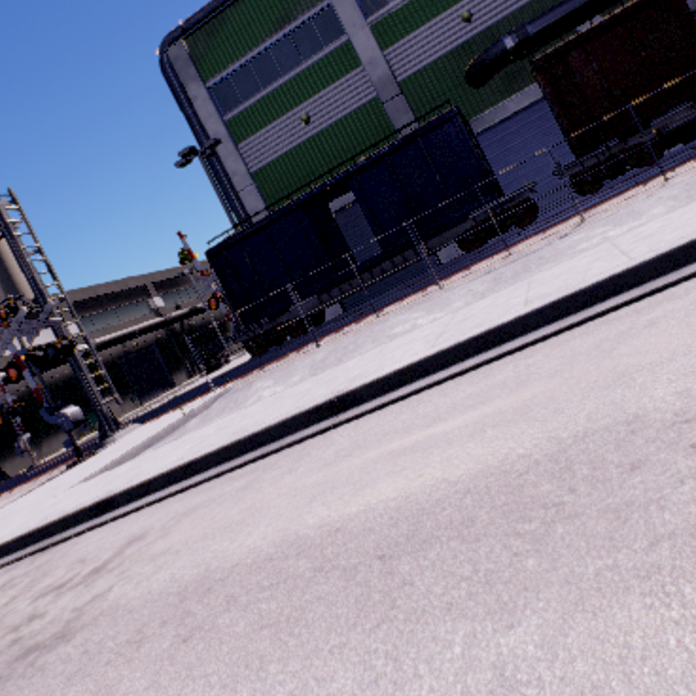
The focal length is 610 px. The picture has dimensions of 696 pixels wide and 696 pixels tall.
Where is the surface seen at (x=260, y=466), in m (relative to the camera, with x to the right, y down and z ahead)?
(-1.02, 1.35, 7.31)

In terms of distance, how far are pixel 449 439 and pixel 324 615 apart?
193 centimetres

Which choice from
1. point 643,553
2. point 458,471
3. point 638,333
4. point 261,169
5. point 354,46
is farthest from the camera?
point 261,169

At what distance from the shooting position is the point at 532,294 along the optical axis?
7.61 metres

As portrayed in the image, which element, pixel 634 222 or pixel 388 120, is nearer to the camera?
pixel 634 222

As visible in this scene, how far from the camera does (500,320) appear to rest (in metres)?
6.82

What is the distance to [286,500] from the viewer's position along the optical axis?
5.43 m

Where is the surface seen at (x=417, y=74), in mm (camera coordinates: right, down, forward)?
(2938, -11617, 24490)

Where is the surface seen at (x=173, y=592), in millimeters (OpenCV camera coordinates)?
(-1267, 1754, 4648)

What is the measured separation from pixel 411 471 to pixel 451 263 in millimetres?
17629

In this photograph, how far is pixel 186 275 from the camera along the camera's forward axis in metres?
63.9

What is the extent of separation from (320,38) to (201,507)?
79.2ft

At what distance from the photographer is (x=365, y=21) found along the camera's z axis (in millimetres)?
24367

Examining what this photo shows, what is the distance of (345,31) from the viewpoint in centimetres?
2501

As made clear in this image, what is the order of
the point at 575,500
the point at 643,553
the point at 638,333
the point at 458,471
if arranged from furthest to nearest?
the point at 638,333 > the point at 458,471 > the point at 575,500 > the point at 643,553

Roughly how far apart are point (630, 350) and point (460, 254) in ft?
71.0

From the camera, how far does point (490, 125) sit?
24193 millimetres

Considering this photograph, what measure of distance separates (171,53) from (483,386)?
90.7ft

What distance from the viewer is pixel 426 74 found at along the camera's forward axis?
24.4m

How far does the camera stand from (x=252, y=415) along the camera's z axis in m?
9.89

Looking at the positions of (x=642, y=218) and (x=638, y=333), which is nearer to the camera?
(x=638, y=333)

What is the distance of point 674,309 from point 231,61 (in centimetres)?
2658

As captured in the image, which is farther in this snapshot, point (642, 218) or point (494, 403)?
point (642, 218)
